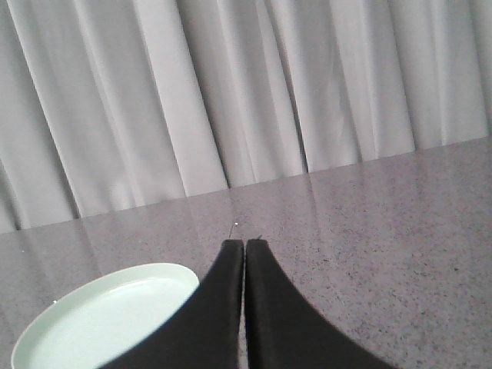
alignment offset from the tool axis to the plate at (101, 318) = 151 millimetres to the left / 227 millimetres down
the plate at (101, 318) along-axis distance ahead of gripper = 229 millimetres
